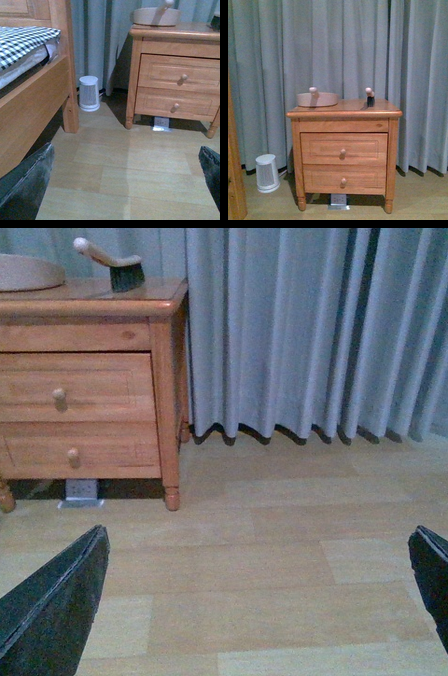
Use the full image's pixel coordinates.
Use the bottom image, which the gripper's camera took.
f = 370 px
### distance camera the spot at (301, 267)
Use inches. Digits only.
39.9

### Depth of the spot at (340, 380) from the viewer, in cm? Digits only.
115.5

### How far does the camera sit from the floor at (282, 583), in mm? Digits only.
770

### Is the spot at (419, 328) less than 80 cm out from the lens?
no

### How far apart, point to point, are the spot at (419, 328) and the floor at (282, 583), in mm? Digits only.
833

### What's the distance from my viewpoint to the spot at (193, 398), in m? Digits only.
1.172

